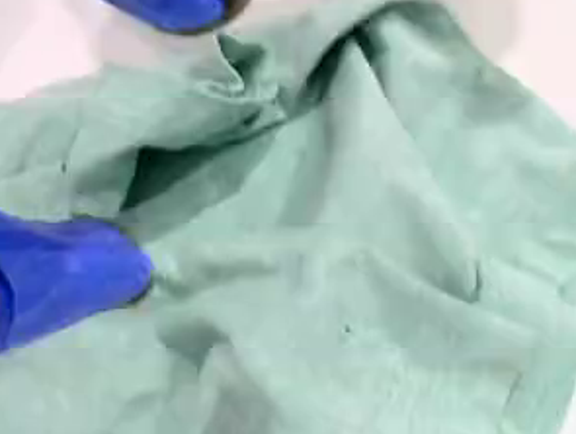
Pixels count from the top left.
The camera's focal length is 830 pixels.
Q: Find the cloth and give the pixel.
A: (x=377, y=264)
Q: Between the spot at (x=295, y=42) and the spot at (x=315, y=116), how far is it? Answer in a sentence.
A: Going straight from the spot at (x=315, y=116) to the spot at (x=295, y=42) covers 23 millimeters.
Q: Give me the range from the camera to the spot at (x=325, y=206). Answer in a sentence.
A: Seen from the camera, the spot at (x=325, y=206) lies at a depth of 216 millimeters.
